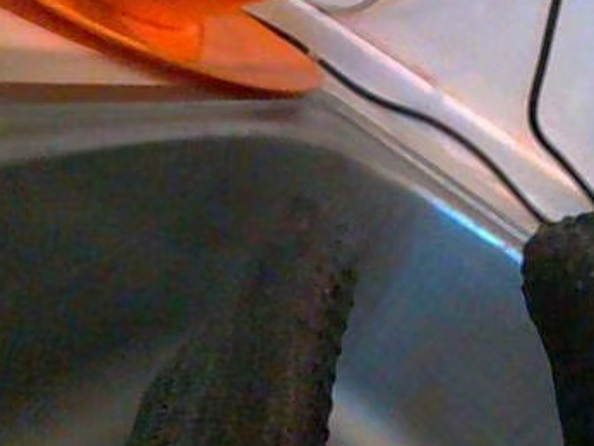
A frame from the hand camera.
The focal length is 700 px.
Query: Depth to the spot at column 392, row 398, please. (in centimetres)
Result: 46.6 centimetres
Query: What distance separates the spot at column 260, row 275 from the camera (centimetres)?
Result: 8.0 centimetres
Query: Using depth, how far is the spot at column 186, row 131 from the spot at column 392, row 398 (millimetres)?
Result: 237 millimetres
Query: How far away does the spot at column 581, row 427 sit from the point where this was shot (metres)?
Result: 0.075 metres
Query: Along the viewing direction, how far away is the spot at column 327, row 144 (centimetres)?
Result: 42.2 centimetres
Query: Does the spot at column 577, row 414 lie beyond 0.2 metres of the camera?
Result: No
